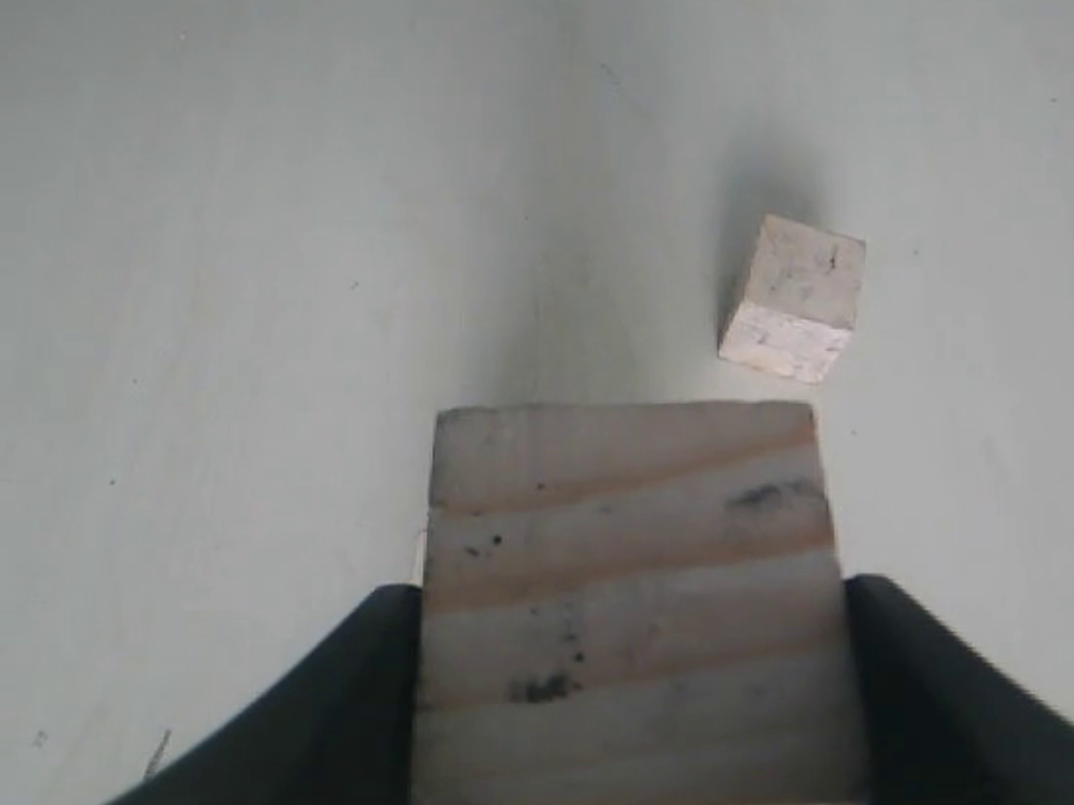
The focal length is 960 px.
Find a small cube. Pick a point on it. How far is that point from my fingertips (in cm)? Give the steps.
Where the fingertips would meet: at (633, 654), depth ≈ 12.0 cm
Small cube: at (790, 324), depth ≈ 33.0 cm
Ahead = object depth - fingertip depth = 33.0 - 12.0 = 21.0 cm
Right of the fingertips ≈ 5.7 cm
Down from the fingertips ≈ -5.4 cm
Straight-line distance = √(ahead² + right² + down²) = √(21.0² + 5.7² + (-5.4)²) = 22.4 cm
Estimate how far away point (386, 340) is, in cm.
34.7
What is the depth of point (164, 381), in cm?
32.9
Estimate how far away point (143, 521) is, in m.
0.306
